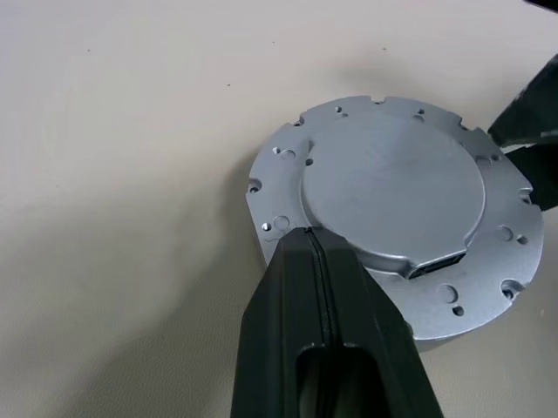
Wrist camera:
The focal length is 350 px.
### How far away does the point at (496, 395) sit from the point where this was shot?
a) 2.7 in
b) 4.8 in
b

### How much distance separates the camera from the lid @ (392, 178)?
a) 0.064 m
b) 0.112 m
b

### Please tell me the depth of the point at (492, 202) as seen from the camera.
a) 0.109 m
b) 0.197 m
a

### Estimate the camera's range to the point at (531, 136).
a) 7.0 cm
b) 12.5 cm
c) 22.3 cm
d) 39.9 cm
b

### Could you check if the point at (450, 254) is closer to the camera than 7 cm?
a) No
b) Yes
a

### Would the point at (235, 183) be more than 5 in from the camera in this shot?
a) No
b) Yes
b

